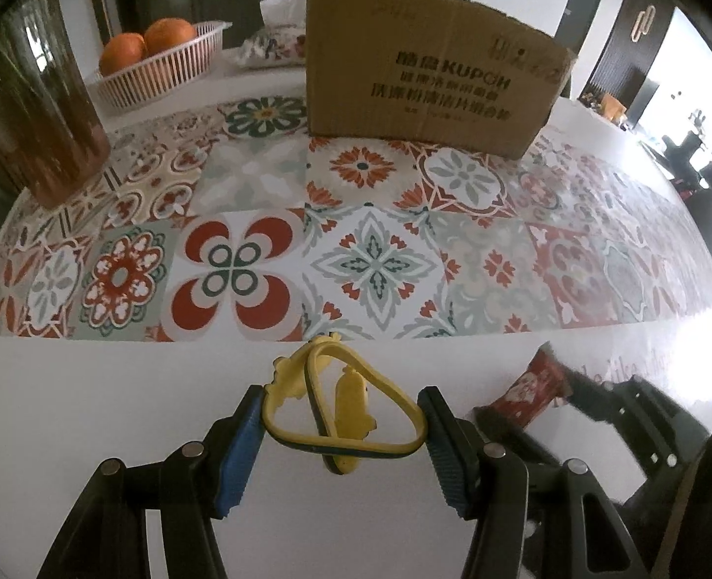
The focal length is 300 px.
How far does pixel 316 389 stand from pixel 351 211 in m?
0.141

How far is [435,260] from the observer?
0.657 ft

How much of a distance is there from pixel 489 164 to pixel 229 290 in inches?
10.45

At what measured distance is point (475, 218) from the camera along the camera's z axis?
226mm

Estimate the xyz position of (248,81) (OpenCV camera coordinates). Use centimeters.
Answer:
(-13.9, -28.5, 32.0)

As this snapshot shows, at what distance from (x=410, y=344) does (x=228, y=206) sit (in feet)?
0.533

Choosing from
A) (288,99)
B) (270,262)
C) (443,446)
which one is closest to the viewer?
(443,446)

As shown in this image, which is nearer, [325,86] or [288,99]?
[325,86]

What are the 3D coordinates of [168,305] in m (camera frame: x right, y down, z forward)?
(-0.119, 0.008, 0.166)

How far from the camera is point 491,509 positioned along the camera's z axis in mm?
50

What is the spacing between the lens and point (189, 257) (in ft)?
0.601

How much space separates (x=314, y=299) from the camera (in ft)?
0.583

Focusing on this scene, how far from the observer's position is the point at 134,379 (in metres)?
0.141

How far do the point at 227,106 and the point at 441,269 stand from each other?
300 mm

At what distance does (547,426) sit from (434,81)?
27.2cm

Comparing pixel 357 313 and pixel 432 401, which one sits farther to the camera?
pixel 357 313

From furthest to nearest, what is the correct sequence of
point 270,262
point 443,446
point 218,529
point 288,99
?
1. point 288,99
2. point 270,262
3. point 218,529
4. point 443,446

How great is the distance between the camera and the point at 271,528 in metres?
0.114

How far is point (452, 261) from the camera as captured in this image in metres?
0.201

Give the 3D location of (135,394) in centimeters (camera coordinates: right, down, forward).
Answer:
(-13.1, 6.0, 13.6)

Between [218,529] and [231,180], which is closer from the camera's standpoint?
[218,529]

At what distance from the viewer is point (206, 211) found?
0.204m
